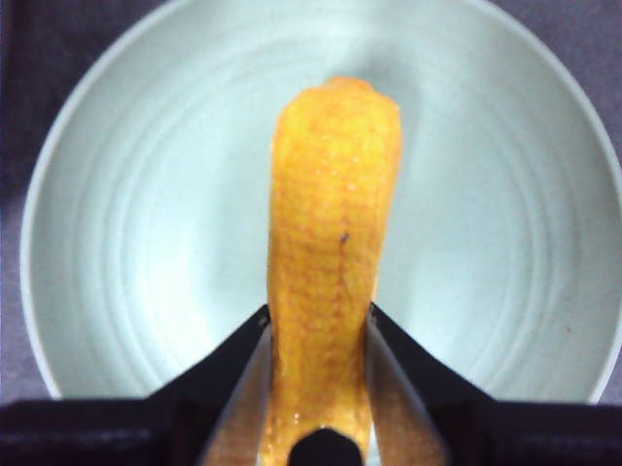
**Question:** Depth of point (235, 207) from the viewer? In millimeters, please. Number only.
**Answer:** 164

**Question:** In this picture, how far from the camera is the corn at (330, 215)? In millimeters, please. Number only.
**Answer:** 109

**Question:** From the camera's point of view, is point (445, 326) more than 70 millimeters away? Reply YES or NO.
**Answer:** YES

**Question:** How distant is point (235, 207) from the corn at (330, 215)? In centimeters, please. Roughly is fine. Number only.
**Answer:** 6

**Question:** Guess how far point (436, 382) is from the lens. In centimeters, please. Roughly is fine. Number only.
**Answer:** 9

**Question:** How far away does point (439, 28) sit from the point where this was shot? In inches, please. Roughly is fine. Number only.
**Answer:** 6

